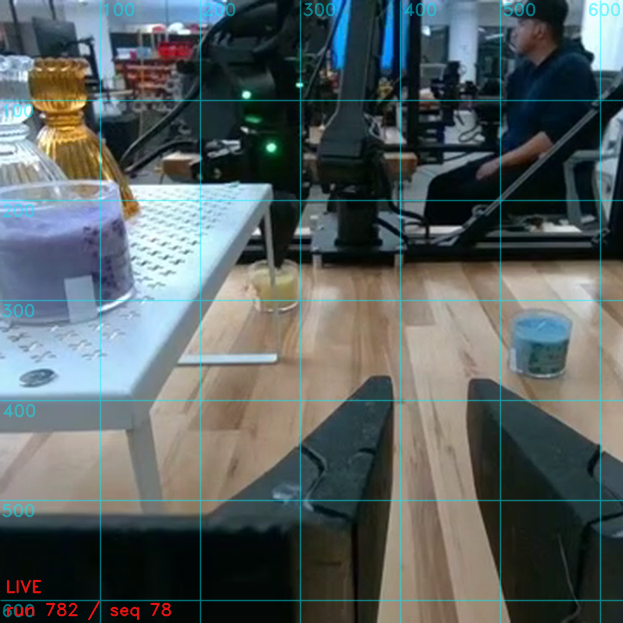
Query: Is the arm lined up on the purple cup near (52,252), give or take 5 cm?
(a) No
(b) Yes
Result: a
